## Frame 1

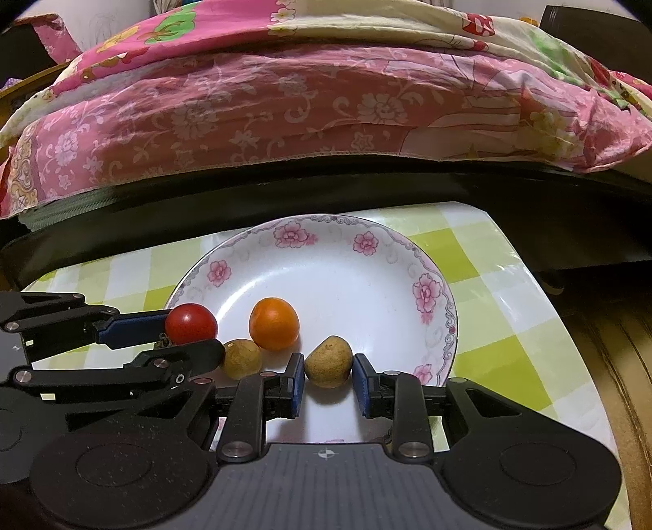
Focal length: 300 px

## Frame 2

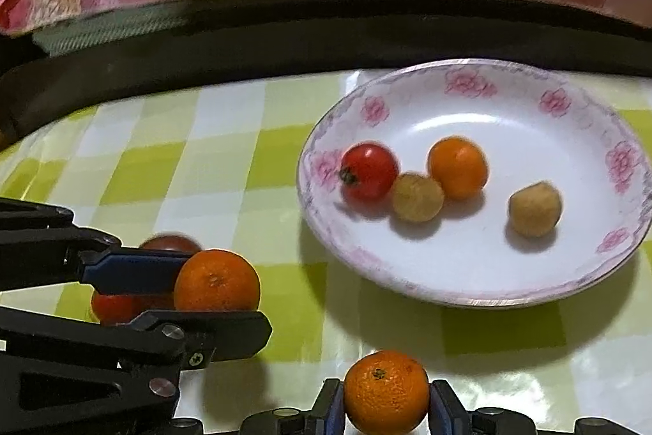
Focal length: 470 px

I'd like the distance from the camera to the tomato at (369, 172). roughly 22.9 cm
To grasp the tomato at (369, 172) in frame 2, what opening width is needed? roughly 2.6 cm
